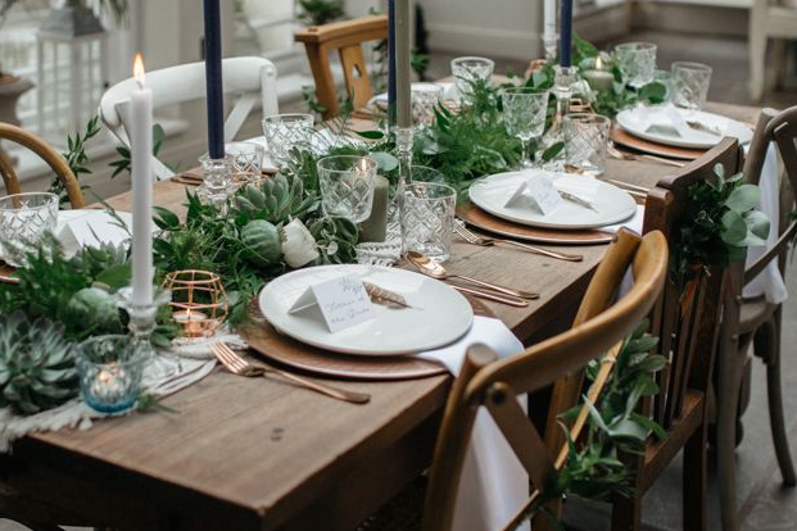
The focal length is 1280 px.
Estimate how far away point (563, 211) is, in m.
2.197
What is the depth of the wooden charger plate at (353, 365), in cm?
154.6
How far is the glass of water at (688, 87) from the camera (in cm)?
291.2
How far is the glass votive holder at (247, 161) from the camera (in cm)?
204.3
